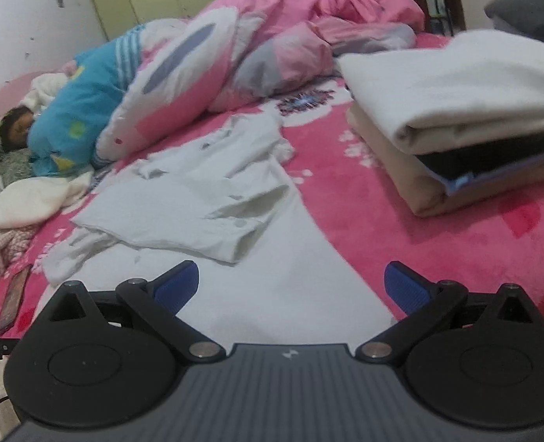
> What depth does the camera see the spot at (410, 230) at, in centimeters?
21.7 centimeters
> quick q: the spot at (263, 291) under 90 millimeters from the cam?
no
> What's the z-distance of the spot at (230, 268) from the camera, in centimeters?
25.7 centimeters
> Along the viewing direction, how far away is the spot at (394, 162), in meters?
0.239 meters
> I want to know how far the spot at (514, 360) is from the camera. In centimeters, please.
4.4 centimeters
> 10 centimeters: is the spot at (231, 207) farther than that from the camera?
yes
